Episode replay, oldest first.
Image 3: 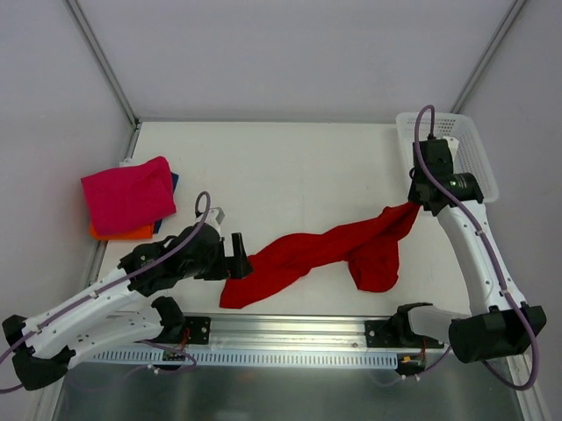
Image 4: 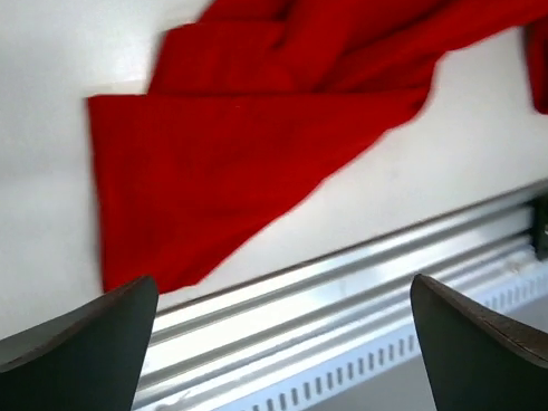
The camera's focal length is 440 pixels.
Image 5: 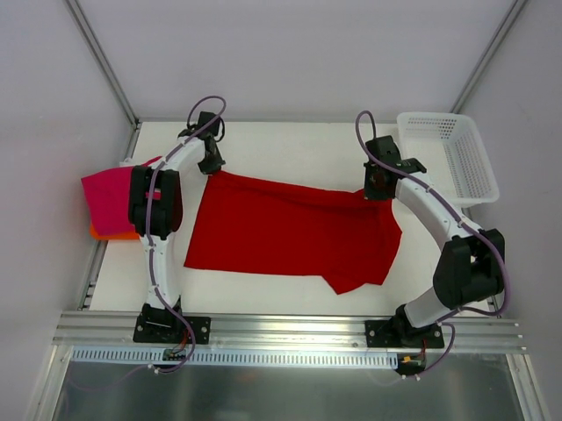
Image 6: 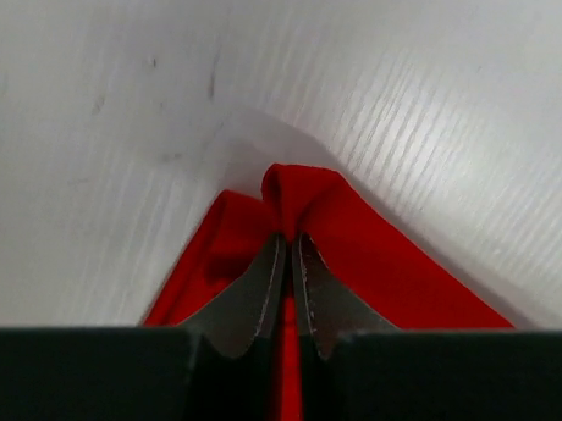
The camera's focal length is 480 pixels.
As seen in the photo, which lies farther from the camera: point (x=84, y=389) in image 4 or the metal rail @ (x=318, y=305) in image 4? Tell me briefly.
The metal rail @ (x=318, y=305) in image 4 lies farther out.
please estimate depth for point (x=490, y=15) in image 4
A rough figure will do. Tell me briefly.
29 cm or so.
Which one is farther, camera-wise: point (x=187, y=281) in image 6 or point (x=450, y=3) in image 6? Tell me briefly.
It would be point (x=187, y=281) in image 6.
